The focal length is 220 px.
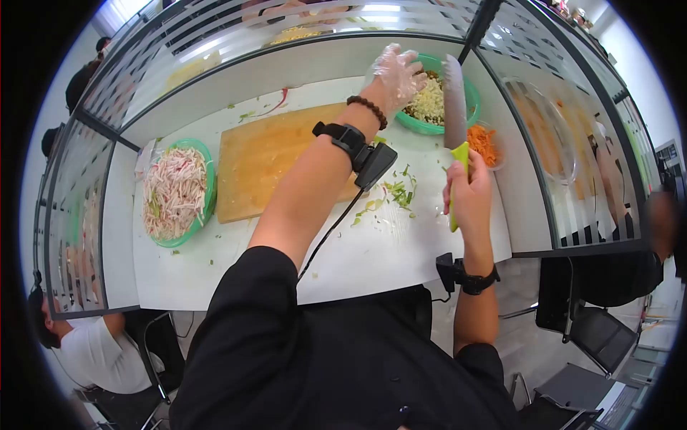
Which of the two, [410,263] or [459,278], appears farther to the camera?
[410,263]

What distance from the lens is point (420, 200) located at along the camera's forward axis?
0.417 metres

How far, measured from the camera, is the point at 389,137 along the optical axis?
16.82 inches

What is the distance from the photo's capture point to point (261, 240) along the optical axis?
22.7cm

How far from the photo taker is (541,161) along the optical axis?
11.10 inches

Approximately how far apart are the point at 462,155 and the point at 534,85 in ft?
0.788

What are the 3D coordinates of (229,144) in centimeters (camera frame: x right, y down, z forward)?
(-28.5, -18.7, 41.0)

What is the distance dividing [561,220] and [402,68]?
0.386 metres

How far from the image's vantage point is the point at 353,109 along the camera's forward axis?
272mm

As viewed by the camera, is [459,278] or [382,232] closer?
[459,278]

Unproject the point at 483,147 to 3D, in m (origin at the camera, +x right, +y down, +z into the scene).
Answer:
(0.260, -0.162, 0.370)

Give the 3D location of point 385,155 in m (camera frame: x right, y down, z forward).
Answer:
(0.040, -0.097, 0.286)

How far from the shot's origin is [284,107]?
0.444m

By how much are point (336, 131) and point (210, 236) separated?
351mm

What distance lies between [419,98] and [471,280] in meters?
0.367

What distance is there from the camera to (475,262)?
0.289 metres

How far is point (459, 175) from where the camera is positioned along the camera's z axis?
0.896 ft

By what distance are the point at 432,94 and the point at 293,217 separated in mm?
394

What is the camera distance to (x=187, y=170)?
0.308 metres

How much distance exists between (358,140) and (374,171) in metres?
0.047
